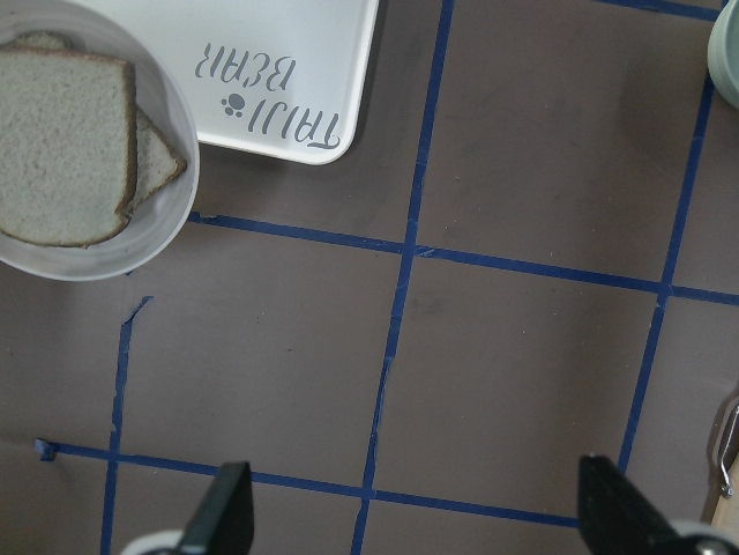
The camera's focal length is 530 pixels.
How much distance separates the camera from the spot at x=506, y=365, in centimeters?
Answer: 50.1 cm
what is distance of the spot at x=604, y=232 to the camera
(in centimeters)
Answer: 48.3 cm
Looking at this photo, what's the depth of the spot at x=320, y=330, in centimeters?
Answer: 49.5 cm
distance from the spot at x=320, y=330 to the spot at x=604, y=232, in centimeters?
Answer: 27.4 cm
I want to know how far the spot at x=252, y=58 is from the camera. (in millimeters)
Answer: 461 mm
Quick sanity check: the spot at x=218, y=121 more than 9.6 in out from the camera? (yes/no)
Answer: yes
